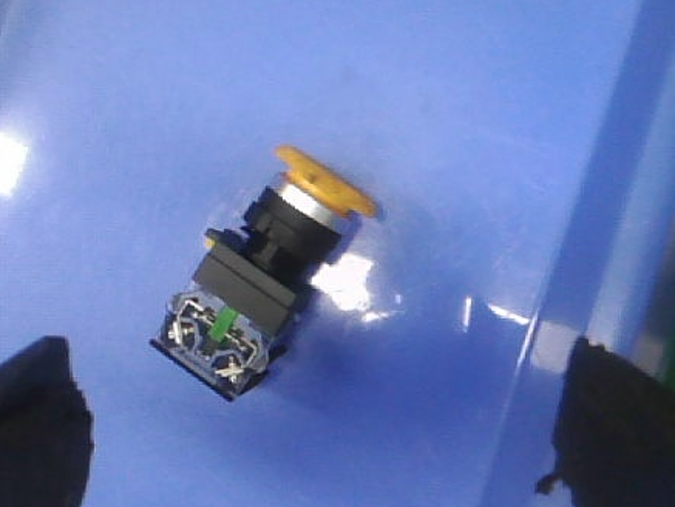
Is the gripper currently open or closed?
The gripper is open.
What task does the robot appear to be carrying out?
The robot appears to be preparing to pick up a push-button switch from a blue surface.
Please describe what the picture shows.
A push-button switch with a yellow cap and a black body lies on a shiny blue surface, with dark gripper fingers visible at the lower left and right edges.
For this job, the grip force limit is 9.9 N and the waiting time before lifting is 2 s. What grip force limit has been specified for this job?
9.9 N
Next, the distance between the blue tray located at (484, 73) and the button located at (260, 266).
roughly 102 mm
